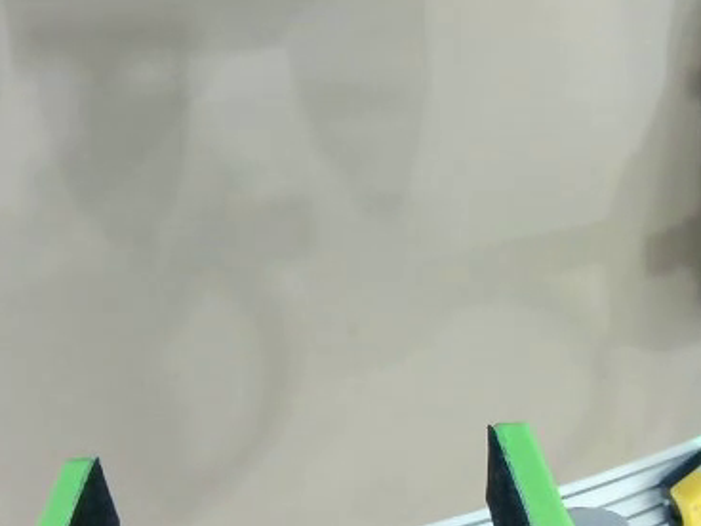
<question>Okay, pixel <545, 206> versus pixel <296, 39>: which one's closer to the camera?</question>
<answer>pixel <296, 39></answer>
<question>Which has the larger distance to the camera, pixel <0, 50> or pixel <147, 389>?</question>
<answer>pixel <147, 389></answer>
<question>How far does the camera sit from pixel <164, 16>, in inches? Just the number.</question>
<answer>13.1</answer>
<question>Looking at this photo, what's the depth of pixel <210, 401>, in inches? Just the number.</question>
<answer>15.3</answer>
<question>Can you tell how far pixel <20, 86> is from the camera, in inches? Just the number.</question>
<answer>12.5</answer>
